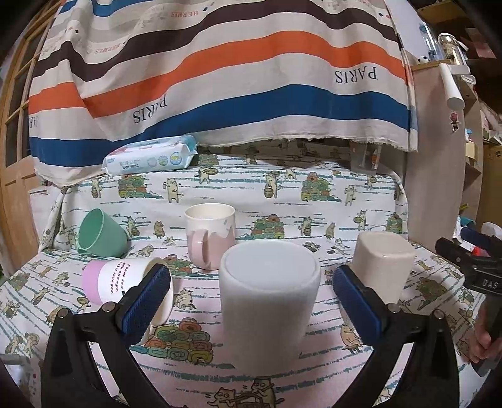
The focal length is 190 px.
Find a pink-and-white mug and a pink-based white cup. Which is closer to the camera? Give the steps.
Pink-and-white mug: pixel (210, 235), depth ≈ 27.6 cm
Pink-based white cup: pixel (125, 282), depth ≈ 15.4 cm
Comparison: 15.4 < 27.6
Answer: pink-based white cup
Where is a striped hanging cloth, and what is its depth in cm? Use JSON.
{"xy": [220, 78], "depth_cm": 34.7}
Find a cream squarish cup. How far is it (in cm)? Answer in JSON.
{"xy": [381, 267], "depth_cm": 14.9}
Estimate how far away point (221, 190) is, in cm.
37.1
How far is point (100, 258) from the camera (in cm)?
29.6
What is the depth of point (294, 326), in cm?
11.5
